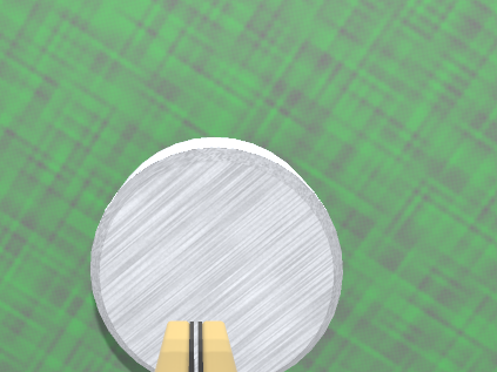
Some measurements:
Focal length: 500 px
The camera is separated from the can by 6.5 inches.
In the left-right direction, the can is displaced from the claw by 0.3 inches right.
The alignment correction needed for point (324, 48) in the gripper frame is 1.9 inches right and 2.7 inches up.
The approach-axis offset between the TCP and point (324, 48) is 3.6 inches.
